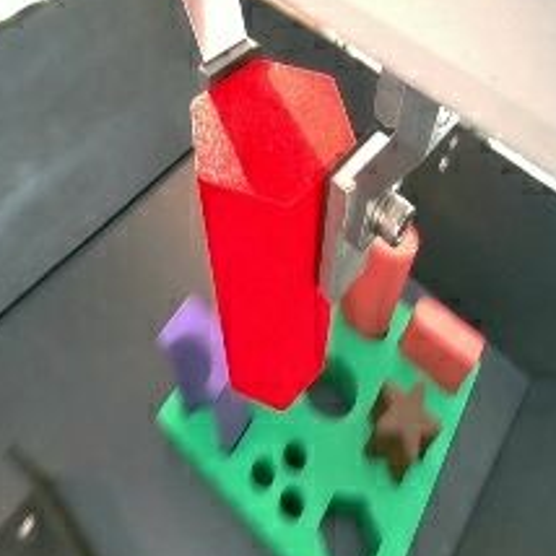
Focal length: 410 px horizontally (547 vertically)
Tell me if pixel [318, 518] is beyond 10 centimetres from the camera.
Yep

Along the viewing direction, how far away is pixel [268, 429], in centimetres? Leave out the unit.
37.3

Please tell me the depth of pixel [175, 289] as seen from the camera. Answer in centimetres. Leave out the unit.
49.7

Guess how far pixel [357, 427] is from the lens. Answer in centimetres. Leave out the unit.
37.7

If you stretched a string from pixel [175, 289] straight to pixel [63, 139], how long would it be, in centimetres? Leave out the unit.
20.6

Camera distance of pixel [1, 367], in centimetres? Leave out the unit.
44.3

